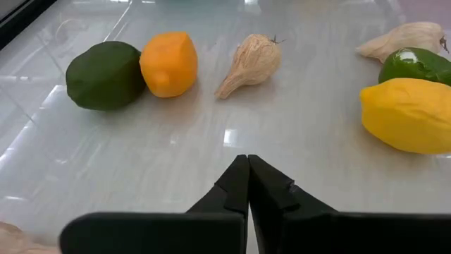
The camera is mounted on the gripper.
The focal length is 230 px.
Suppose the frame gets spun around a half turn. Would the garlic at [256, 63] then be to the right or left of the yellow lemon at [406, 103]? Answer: right
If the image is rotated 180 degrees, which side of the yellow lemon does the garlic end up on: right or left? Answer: right
